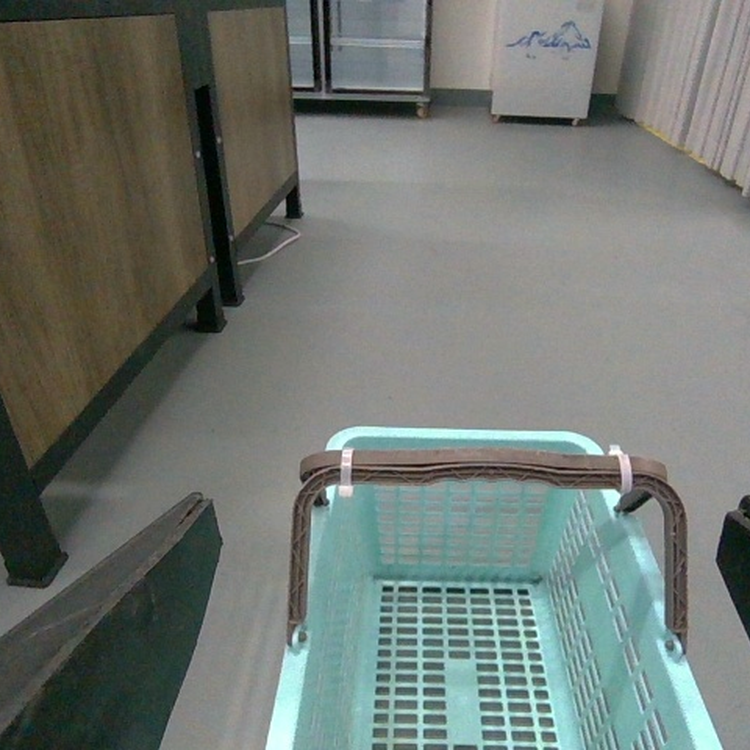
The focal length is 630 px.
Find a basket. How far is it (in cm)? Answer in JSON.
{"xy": [599, 580], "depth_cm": 56.2}
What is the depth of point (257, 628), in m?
0.651
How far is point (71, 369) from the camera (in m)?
0.768
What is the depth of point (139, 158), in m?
0.931
